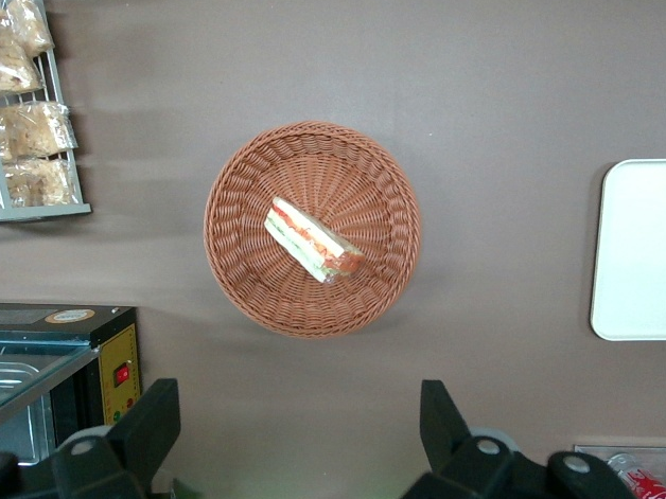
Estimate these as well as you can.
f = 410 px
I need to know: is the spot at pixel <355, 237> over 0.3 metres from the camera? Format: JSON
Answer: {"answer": true}
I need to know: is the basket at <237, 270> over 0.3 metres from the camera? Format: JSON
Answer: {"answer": true}
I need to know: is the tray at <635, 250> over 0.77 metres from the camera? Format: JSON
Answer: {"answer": false}
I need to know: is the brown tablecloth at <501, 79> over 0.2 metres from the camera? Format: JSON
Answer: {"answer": true}
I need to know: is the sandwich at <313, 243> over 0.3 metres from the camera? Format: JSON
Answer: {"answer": true}
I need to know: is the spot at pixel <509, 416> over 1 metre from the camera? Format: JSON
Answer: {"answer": false}
